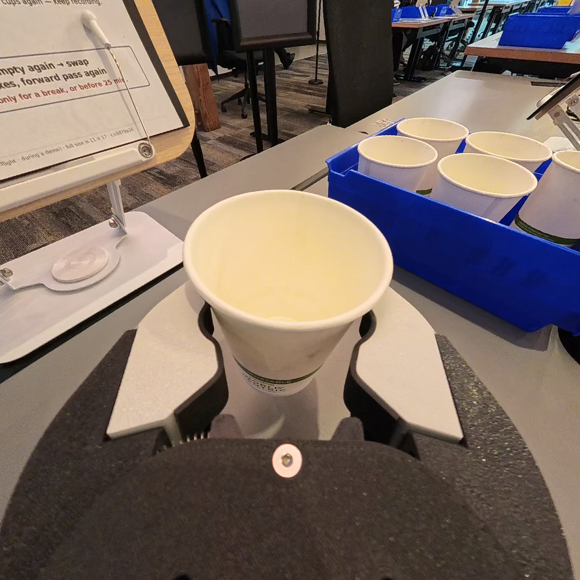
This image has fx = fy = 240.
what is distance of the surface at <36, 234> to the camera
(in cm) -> 152.4 centimetres.
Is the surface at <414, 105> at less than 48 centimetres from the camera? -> No.
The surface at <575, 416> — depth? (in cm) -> 20.6 centimetres.
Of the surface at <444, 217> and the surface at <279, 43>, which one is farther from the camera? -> The surface at <279, 43>.
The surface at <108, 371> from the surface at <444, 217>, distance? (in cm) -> 27.8 centimetres.
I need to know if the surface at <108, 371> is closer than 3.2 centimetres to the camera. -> No.
